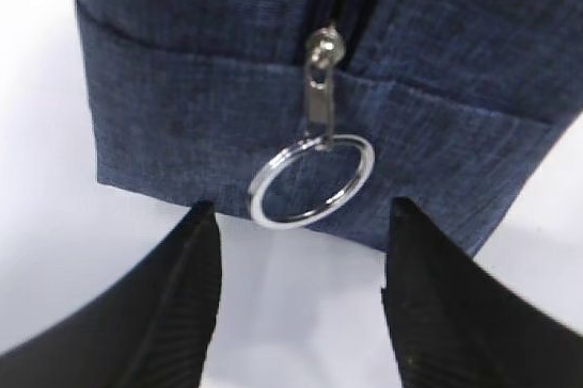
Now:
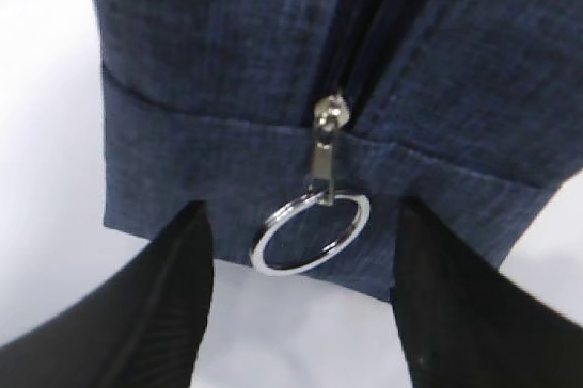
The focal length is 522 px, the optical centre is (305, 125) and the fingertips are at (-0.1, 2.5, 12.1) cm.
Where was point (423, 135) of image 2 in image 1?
[424, 71]
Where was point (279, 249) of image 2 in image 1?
[277, 199]
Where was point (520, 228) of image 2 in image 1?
[529, 169]
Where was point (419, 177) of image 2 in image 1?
[421, 118]
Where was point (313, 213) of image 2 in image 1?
[311, 160]
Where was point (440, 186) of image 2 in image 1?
[444, 127]
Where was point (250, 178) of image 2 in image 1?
[242, 123]
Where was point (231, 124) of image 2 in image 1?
[216, 61]
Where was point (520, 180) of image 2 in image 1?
[529, 116]
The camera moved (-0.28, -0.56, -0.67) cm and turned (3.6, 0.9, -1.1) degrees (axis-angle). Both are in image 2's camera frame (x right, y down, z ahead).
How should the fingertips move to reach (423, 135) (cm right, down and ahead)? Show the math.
Same point in image 1: (424, 71)
Lens distortion: small
Corrected for the turn = (424, 71) rotated by (-3.6, -0.9, 1.1) degrees = (416, 106)
Disparity in y = 106 − 135 = -29 px
Pixels from centre = 106 − 125 = -19 px
Depth = (focal length × move down − pixels from centre × move ahead) ÷ disparity = (522 × (-0.56) − (-19) × (-0.67)) ÷ (-29) = (-292.32 − 12.73) ÷ (-29) = -305.05 ÷ (-29) = 10.5 cm
Right of the camera = (x − centre x) × depth ÷ focal length = (423 − 305) × 10.5 ÷ 522 = 2.4 cm
Down from the camera = (y − centre y) × depth ÷ focal length = (135 − 125) × 10.5 ÷ 522 = 0.2 cm
Offset = (right, down, depth) − fingertips = (2.4, 0.2, 10.5) − (-0.1, 2.5, 12.1) = (2.5, -2.3, -1.6) cm
Between the fingers? no
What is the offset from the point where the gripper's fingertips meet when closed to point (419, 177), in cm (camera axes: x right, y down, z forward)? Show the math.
Same point in image 1: (421, 118)
Lens distortion: small
Corrected for the turn = (421, 118) rotated by (-3.6, -0.9, 1.1) degrees = (412, 153)
Disparity in y = 153 − 177 = -24 px
Pixels from centre = 153 − 125 = 28 px
Depth = (focal length × move down − pixels from centre × move ahead) ÷ disparity = (522 × (-0.56) − 28 × (-0.67)) ÷ (-24) = (-292.32 − (-18.76)) ÷ (-24) = -273.56 ÷ (-24) = 11.4 cm
Right of the camera = (x − centre x) × depth ÷ focal length = (419 − 305) × 11.4 ÷ 522 = 2.5 cm
Down from the camera = (y − centre y) × depth ÷ focal length = (177 − 125) × 11.4 ÷ 522 = 1.1 cm
Offset = (right, down, depth) − fingertips = (2.5, 1.1, 11.4) − (-0.1, 2.5, 12.1) = (2.6, -1.4, -0.7) cm
Between the fingers? maybe
